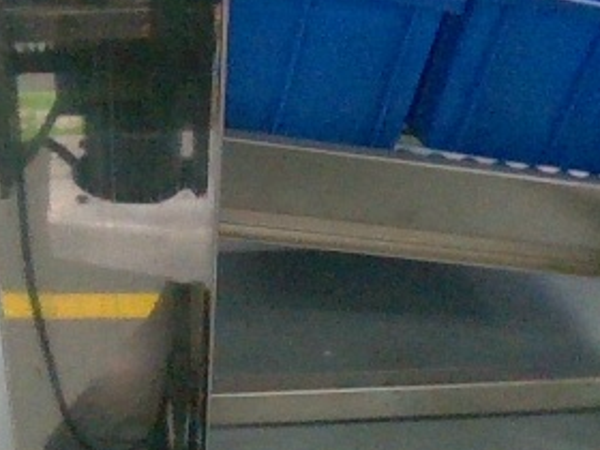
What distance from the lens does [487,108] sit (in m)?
0.906

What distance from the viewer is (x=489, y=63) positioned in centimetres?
87.9

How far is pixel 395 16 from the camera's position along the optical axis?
0.826m

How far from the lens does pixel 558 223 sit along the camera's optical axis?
0.922 m

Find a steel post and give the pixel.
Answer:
[101,243]

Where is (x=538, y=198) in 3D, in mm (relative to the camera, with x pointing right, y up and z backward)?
(233, 26, -899)

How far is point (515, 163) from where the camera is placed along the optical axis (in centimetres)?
92.7

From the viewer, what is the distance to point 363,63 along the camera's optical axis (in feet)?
2.774

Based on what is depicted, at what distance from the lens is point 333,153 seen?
2.699 feet

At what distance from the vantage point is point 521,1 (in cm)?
84.9

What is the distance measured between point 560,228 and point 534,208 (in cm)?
4.0

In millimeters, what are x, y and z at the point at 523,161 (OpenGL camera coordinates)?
(231, 66, -950)
